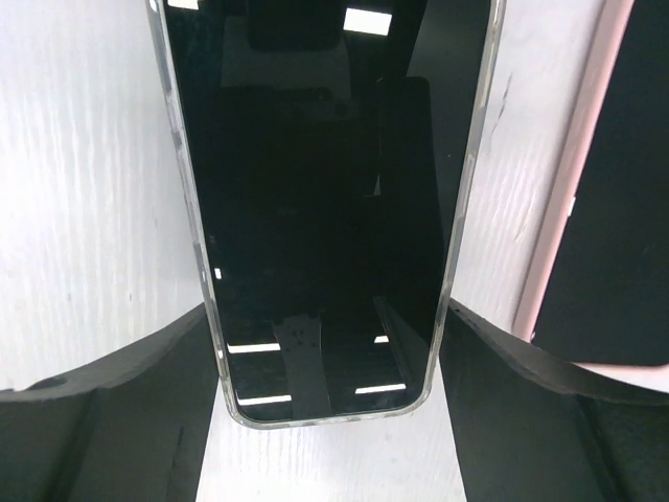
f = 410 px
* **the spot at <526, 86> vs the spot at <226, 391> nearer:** The spot at <226, 391>.
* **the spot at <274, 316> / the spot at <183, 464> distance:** 4.3 cm.
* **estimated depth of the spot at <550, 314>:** 17.5 cm.
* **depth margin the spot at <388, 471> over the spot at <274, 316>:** 10.7 cm.
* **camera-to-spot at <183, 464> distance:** 10.2 cm.
